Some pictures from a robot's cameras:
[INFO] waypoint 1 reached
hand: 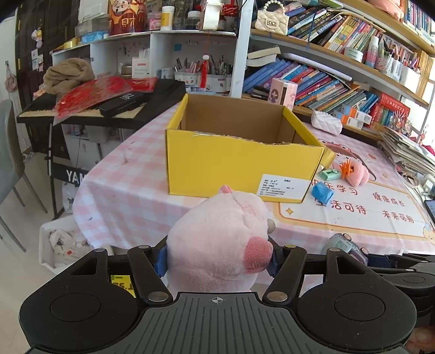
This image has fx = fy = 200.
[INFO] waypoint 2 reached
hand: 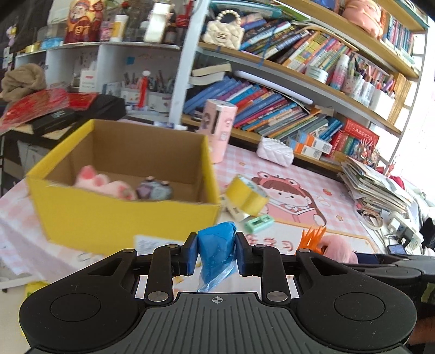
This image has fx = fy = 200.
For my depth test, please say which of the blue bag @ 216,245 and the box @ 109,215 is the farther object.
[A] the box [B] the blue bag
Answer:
A
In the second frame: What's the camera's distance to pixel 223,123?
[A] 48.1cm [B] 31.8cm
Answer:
A
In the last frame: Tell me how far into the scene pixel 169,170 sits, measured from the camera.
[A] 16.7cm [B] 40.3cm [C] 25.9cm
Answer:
B
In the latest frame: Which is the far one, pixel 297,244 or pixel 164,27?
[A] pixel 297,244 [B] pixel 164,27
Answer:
B
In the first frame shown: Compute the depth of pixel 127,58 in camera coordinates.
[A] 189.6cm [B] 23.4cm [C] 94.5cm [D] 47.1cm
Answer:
C
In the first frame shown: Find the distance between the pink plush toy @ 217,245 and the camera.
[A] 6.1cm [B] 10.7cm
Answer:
B
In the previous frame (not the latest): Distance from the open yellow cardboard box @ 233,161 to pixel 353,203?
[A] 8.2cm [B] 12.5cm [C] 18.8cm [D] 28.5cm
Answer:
D
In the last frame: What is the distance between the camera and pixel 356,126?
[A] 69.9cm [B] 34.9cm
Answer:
A
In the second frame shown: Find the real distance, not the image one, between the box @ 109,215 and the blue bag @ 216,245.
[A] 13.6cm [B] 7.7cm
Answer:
A
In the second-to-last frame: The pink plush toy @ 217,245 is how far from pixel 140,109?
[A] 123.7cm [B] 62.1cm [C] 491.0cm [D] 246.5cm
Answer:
B
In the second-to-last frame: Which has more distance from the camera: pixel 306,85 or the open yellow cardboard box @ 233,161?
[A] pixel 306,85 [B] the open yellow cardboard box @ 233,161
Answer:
A
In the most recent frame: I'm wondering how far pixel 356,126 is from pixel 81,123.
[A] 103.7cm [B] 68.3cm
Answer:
A
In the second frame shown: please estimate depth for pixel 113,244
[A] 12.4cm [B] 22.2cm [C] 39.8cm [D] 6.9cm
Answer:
B
